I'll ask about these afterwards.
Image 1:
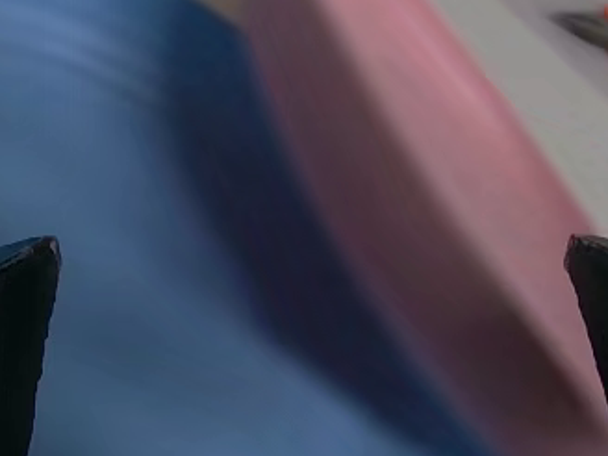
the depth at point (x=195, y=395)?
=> It's roughly 5.2 inches from the lens.
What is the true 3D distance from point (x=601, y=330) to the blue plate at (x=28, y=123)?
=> Roughly 4.3 inches in a straight line.
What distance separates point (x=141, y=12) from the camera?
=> The depth is 6.7 inches.
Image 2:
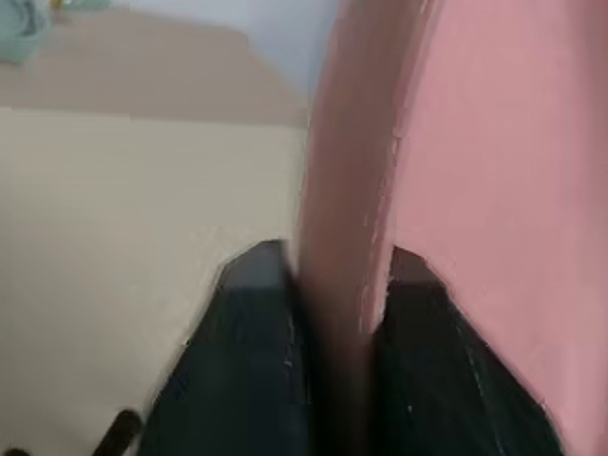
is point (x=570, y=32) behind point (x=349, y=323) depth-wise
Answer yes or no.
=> Yes.
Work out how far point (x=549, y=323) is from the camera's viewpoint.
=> It's 8.3 inches away.
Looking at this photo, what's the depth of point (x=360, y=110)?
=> Roughly 2.8 inches from the viewpoint.
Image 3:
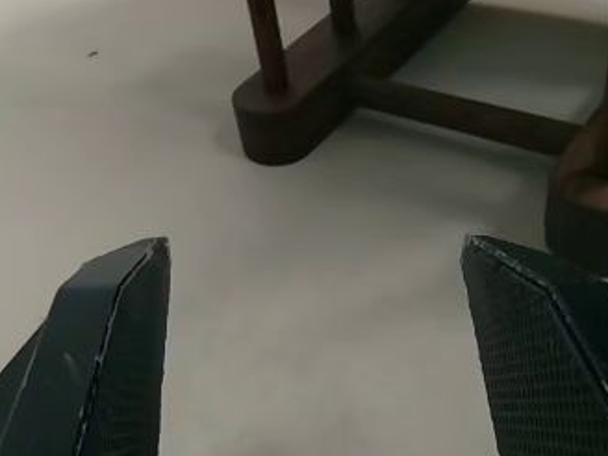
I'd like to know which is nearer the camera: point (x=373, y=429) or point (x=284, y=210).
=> point (x=373, y=429)
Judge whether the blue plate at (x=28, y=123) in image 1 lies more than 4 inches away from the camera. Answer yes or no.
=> Yes.
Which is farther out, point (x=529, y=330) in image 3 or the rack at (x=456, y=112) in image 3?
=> The rack at (x=456, y=112) in image 3 lies farther out.
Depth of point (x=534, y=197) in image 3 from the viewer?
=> Around 7.6 inches.
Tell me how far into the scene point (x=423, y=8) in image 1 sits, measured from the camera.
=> The depth is 10.7 inches.
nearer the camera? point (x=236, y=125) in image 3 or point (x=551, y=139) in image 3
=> point (x=551, y=139) in image 3
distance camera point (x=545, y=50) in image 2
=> I'd say 6.8 inches.
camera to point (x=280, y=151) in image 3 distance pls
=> I'd estimate 8.5 inches.
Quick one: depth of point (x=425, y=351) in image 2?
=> Its depth is about 2.7 inches.
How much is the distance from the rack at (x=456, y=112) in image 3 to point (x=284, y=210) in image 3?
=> It's about 2.2 inches.
